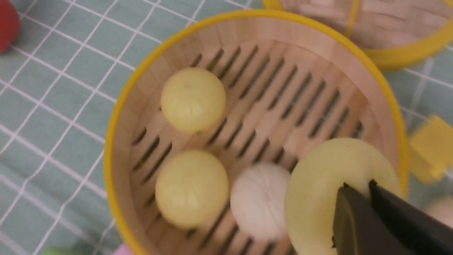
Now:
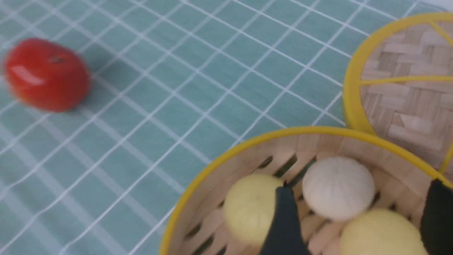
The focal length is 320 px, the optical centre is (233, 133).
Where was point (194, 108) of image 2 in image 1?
[126, 28]
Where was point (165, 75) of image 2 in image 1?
[91, 1]
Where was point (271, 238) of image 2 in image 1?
on the gripper
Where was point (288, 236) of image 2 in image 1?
on the gripper
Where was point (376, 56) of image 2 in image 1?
out of view
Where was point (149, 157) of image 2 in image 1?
[90, 82]
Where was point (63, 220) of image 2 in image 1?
[23, 155]
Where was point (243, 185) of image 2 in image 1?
[173, 80]
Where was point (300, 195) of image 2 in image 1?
[229, 83]
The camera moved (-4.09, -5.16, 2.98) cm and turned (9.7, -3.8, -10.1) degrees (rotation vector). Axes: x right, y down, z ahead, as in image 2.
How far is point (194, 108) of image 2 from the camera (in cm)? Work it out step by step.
Same point in image 1: (126, 28)
Lens distortion: small
Without the rotation = (126, 28) rotated by (-9.7, 3.8, 10.1) degrees = (167, 72)
Shift in y = 72 − 108 = -36 px
Pixels from centre = 72 − 133 = -61 px
Depth = (focal length × move down − pixels from centre × move ahead) / shift = (320 × (-5.16) − (-61) × 2.98) / (-36) = (-1651.2 − (-181.78)) / (-36) = -1469.42 / (-36) = 40.8 cm
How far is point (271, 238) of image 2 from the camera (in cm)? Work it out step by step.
Same point in image 1: it moves with the camera, so can't triangulate
Depth by eye ≈ 8.6 cm
